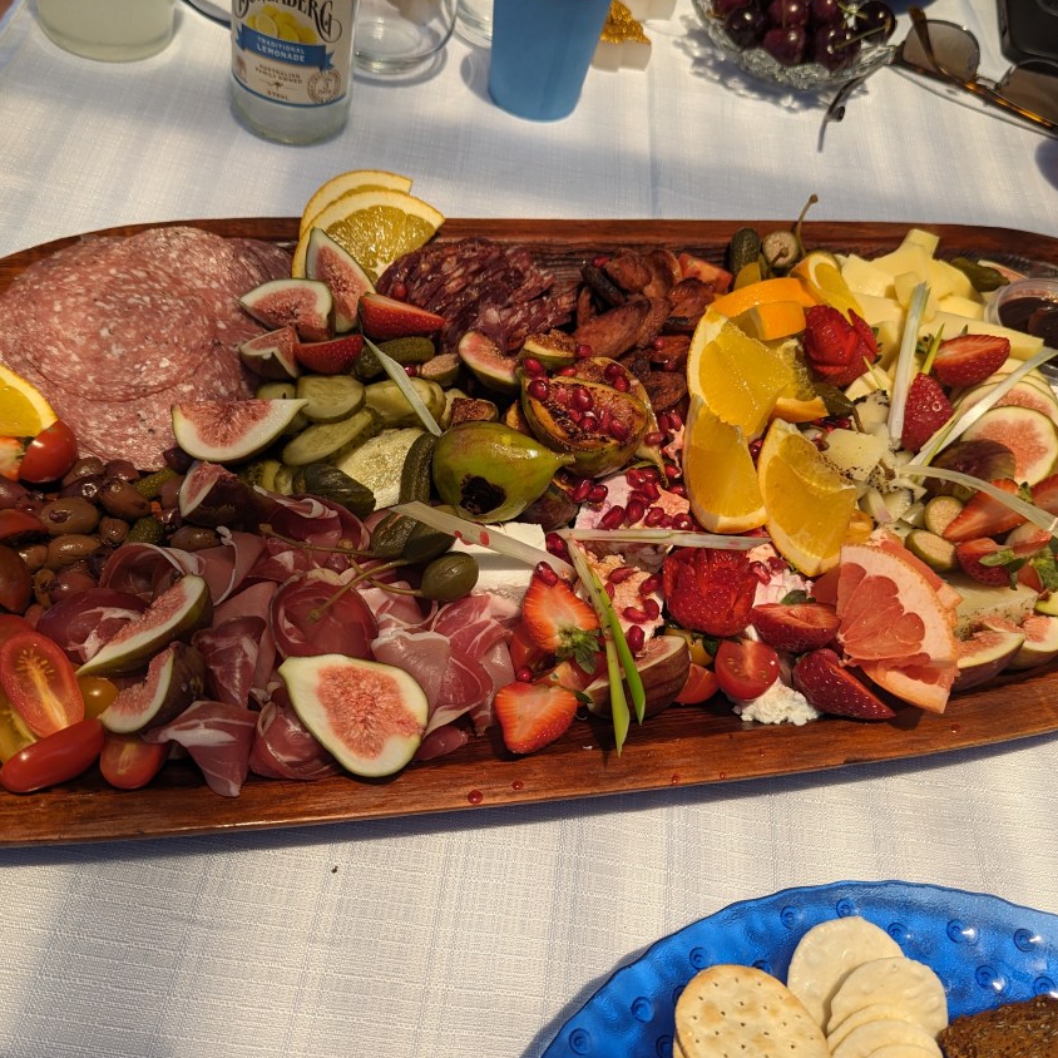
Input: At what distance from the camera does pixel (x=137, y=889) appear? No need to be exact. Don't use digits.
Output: Forty-nine centimetres.
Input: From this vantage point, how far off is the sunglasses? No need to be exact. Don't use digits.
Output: Eighty-five centimetres.
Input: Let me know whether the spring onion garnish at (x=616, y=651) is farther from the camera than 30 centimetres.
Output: Yes.
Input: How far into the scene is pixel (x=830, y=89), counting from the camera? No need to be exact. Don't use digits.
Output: Eighty-two centimetres.
